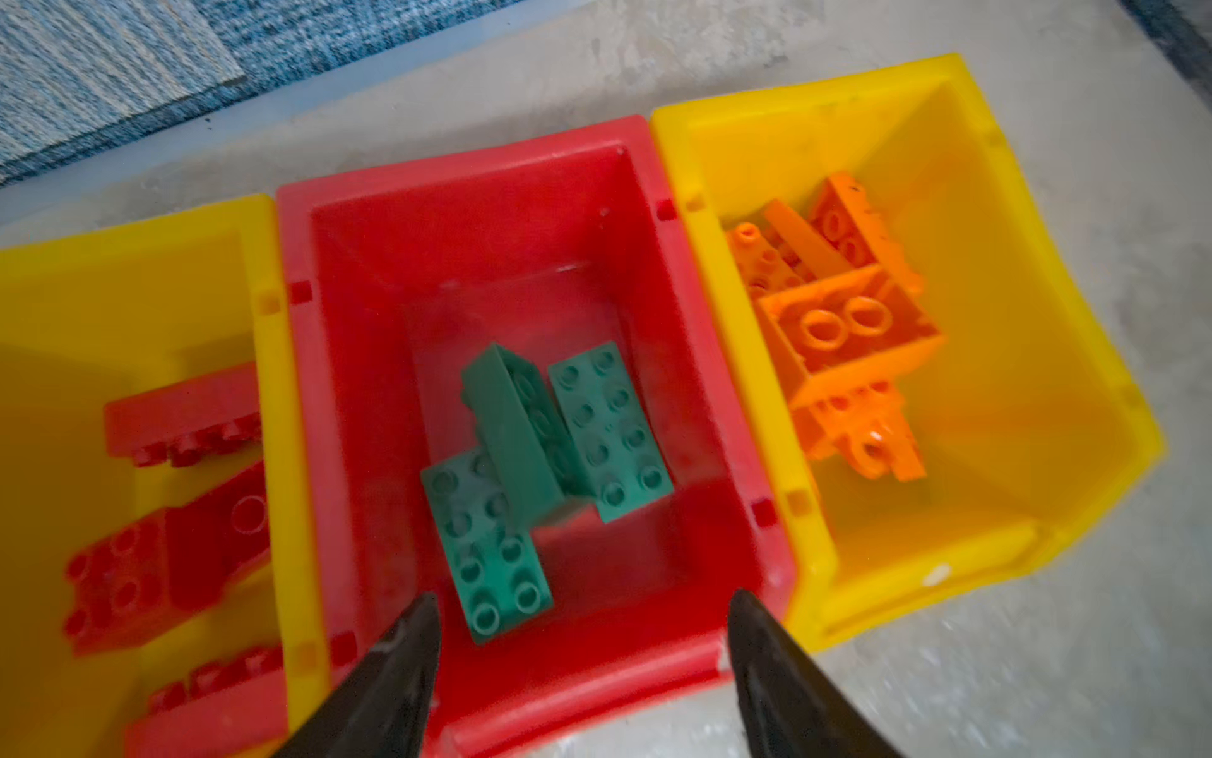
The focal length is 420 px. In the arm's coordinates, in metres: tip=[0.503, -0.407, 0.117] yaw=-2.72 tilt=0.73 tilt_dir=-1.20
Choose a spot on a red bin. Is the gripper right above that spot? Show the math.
Red bin: pixel (471, 216)
Going straight down, the gripper lands at: (569, 553)
Gap right in the picture ≈ -0.036 m
Gap up in the picture ≈ 0.113 m
Picture right, in the arm's axes = (cos(yaw), sin(yaw)) = (cos(-2.72), sin(-2.72)) = (-0.912, -0.409)
Picture up, in the arm's axes = (-sin(yaw), cos(yaw)) = (0.409, -0.912)
Move = gap right × picture right + gap up × picture up = -0.036 × (-0.912, -0.409) + 0.113 × (0.409, -0.912) = (0.079, -0.088) m
Goal = tip + move = (0.503, -0.407) + (0.079, -0.088) = (0.582, -0.495) m
Distance to move = √(0.079² + (-0.088)²) = 0.118 m
Lined up (within 0.02 m)? 0.118 ≥ 0.02, so no
